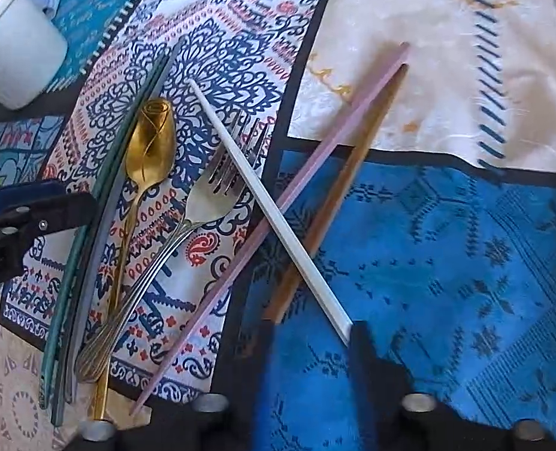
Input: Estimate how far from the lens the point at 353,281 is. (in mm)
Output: Roughly 148 millimetres.
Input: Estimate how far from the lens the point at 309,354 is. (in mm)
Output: Roughly 143 millimetres.
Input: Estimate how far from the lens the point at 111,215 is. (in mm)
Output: Roughly 190 millimetres.
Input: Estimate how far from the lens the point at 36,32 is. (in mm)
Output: Roughly 226 millimetres.
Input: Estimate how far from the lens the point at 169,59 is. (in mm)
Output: Roughly 223 millimetres.
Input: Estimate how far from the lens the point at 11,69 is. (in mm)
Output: Roughly 224 millimetres.
